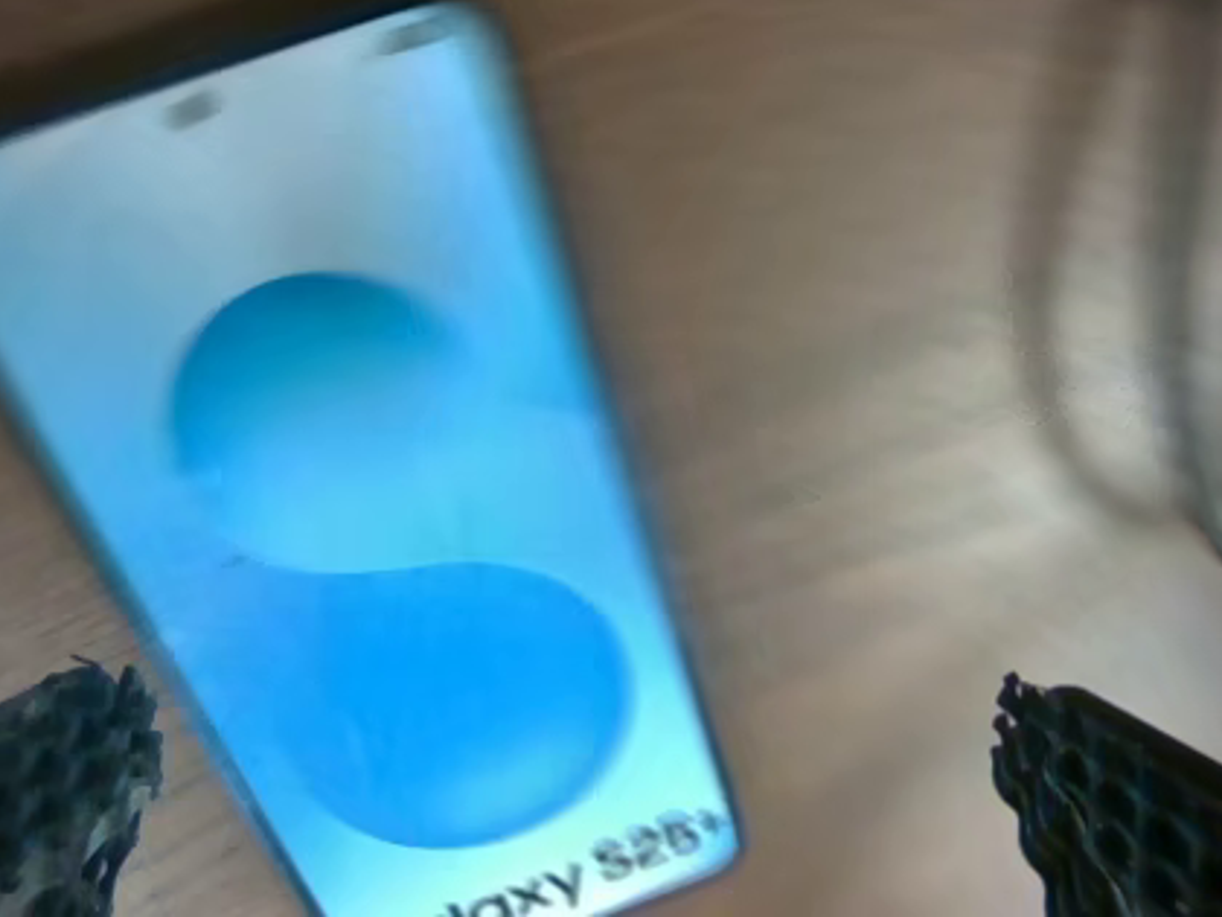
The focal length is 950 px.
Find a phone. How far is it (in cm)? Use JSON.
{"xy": [240, 260], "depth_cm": 12.1}
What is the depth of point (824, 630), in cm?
17.5
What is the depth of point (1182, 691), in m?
0.20
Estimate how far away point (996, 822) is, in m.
0.20
